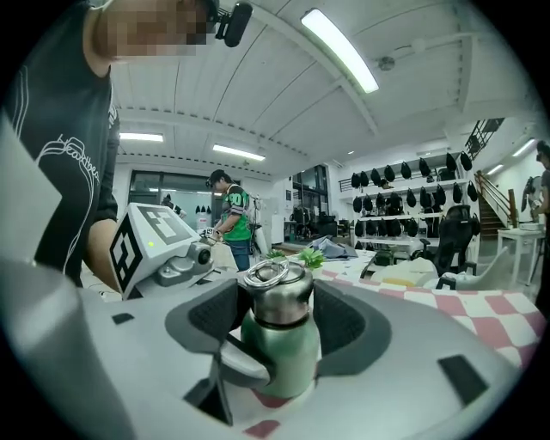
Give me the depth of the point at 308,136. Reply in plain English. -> I'd say 2.5 metres.
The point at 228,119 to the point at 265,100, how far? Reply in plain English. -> They're about 0.8 metres apart.
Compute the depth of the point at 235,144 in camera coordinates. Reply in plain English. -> 2.8 metres or so.
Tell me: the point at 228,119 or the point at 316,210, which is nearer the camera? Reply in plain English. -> It looks like the point at 228,119 is nearer.
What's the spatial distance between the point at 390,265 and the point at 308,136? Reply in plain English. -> 2.9 metres
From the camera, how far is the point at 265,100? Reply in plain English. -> Looks like 1.6 metres.
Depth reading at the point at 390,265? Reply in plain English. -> It's 1.5 metres away.
